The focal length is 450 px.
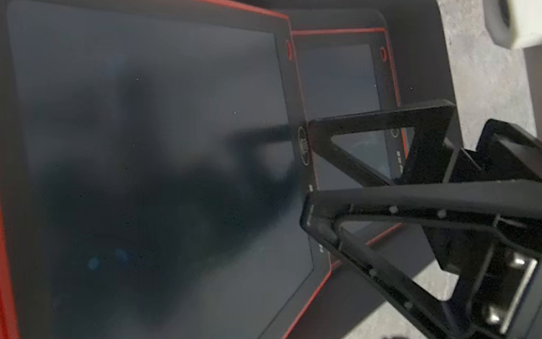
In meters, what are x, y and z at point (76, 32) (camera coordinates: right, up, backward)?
(-0.044, 0.029, -0.093)

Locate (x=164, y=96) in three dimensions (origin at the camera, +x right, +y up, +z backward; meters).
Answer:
(-0.031, 0.019, -0.125)

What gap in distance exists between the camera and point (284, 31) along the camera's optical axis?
0.748 ft

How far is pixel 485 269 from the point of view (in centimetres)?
19.3

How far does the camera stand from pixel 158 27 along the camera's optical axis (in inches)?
4.90

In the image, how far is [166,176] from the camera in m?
0.124

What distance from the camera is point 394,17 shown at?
365 millimetres

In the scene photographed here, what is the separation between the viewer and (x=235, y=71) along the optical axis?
170 mm

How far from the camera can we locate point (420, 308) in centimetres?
19.7

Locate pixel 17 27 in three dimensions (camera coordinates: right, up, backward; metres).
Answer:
(-0.049, 0.025, -0.077)

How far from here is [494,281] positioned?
7.57 inches

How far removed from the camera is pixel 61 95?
88 mm

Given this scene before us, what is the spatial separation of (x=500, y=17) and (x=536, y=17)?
1.2cm
